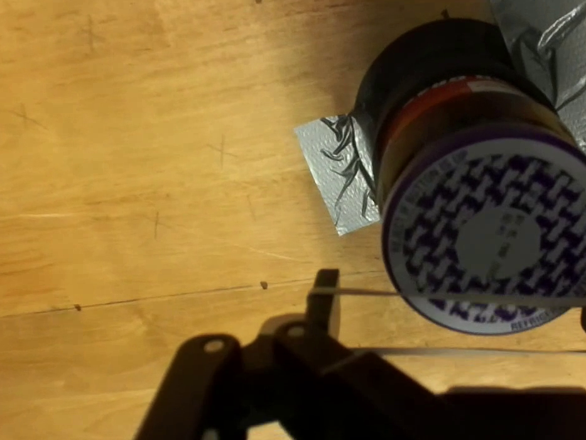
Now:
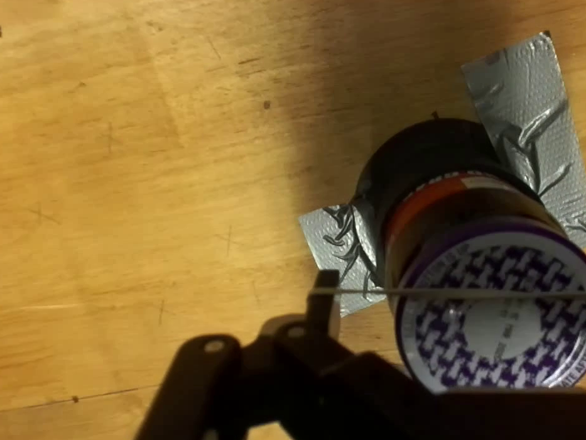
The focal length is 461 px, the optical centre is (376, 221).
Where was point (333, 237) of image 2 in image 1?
[331, 151]
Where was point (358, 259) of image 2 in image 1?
[357, 175]
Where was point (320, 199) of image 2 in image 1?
[317, 109]
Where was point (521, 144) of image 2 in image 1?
[540, 51]
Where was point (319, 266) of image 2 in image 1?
[317, 182]
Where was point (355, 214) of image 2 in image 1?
[355, 126]
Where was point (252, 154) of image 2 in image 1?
[243, 55]
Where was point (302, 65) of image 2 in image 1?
out of view
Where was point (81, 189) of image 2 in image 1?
[65, 91]
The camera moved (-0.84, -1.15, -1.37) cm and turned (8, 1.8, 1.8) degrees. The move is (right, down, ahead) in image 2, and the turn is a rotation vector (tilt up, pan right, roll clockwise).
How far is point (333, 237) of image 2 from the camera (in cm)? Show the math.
Match in image 1: (331, 151)
Lens distortion: small
With the camera's turn undone = (331, 151) rotated by (-8, -1.8, -1.8) degrees = (316, 217)
Shift in y = 217 - 237 = -20 px
Pixels from centre = 217 - 221 = -4 px
Depth = (focal length * move down - pixels from centre * move ahead) / shift = (461 * (-1.15) - (-4) * (-1.37)) / (-20) = (-530.15 - 5.48) / (-20) = -535.63 / (-20) = 26.8 cm
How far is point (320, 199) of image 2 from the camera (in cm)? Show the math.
Match in image 1: (317, 109)
Lens distortion: small
With the camera's turn undone = (317, 109) rotated by (-8, -1.8, -1.8) degrees = (301, 177)
Shift in y = 177 - 199 = -22 px
Pixels from centre = 177 - 221 = -44 px
Depth = (focal length * move down - pixels from centre * move ahead) / shift = (461 * (-1.15) - (-44) * (-1.37)) / (-22) = (-530.15 - 60.28) / (-22) = -590.43 / (-22) = 26.8 cm
